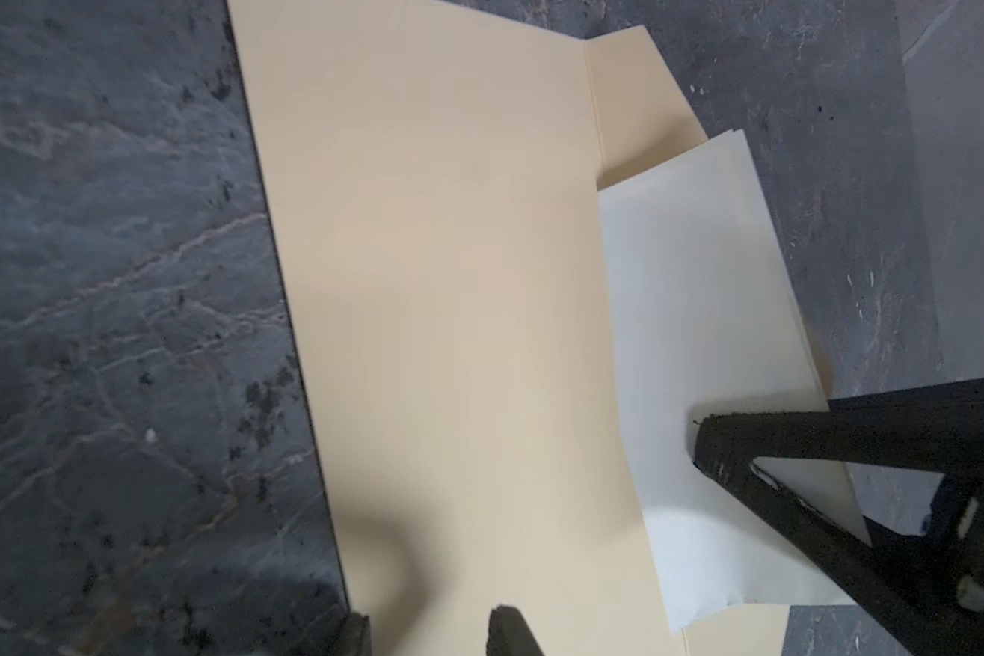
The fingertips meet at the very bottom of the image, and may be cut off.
<question>How far is the envelope at column 447, row 129 in front of your fingers, counting only the direction they point? Answer in cm. Return JSON.</question>
<answer>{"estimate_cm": 6.9}</answer>
<question>how much do we shift the wrist sideways to center the fingers on the envelope at column 447, row 129
Answer in cm. Return JSON. Positive means right.</question>
<answer>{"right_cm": 0.6}</answer>
<question>wrist cam: the envelope at column 447, row 129 above or below the jaws' center line, how far
Answer in cm. Return JSON. Count up as positive.</question>
<answer>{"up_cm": 8.0}</answer>
